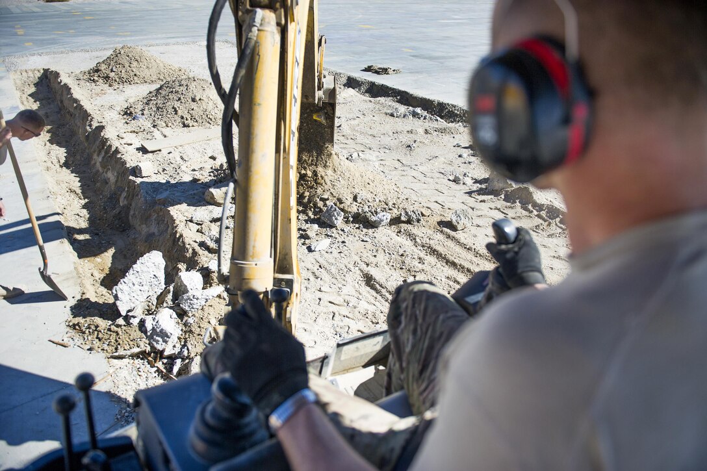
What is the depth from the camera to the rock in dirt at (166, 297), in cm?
415.2
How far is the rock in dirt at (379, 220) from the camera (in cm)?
527.7
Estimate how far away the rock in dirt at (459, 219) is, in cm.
523.4
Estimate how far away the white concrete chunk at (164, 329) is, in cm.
368.0
